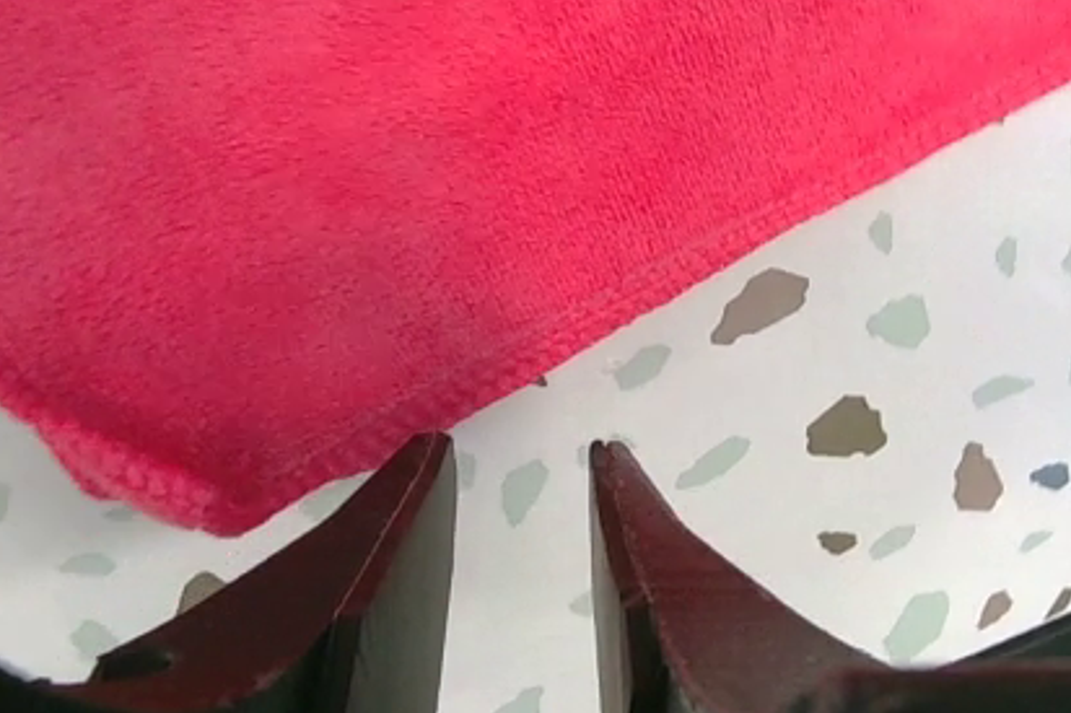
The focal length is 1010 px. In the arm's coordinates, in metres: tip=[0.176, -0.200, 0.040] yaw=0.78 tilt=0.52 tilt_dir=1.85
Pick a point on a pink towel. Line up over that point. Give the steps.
Pink towel: pixel (278, 47)
Spot straight below the gripper: (479, 372)
Error right in the image ≈ -0.029 m
Error up in the image ≈ 0.056 m
Image right, in the arm's axes = (cos(yaw), sin(yaw)) = (cos(0.78), sin(0.78)) = (0.711, 0.703)
Image up, in the arm's axes = (-sin(yaw), cos(yaw)) = (-0.703, 0.711)
Move = error right * image right + error up * image up = -0.029 * (0.711, 0.703) + 0.056 * (-0.703, 0.711) = (-0.060, 0.019) m
Target = tip + move = (0.176, -0.200) + (-0.060, 0.019) = (0.116, -0.181) m
Length of the move = sqrt((-0.060)^2 + 0.019^2) = 0.063 m
Lined up before the move (within 0.02 m)? 0.063 >= 0.02, so no
